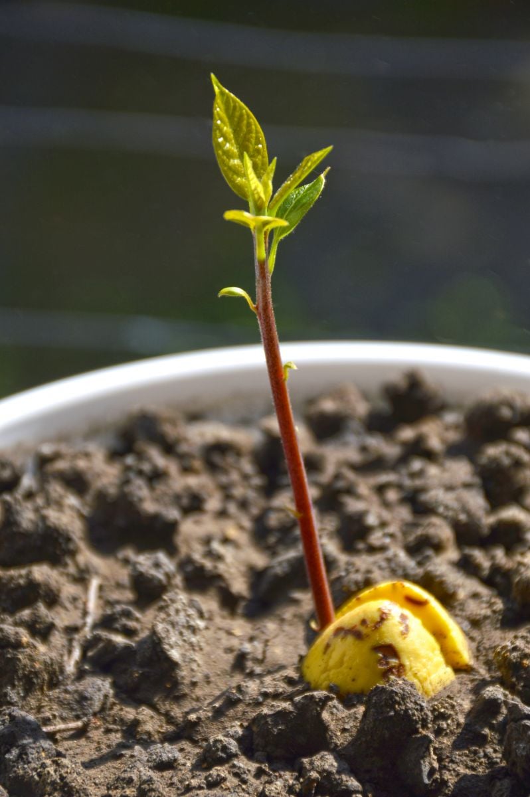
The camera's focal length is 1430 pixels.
What's the distance to the green leaf @ (236, 140) from the camera position in centimeters?
33.3 cm
Range to the young green sprout @ (389, 606) in centimeters?
35.0 cm
Of the yellow avocado seed half @ (388, 641) and point (234, 571), is the latter farther from the camera? Answer yes or no.
Yes
Taking depth into account, what's the distance between the young green sprout @ (389, 606) and the reddish brown stem @ (292, 447) in centimeters?
4.5 cm
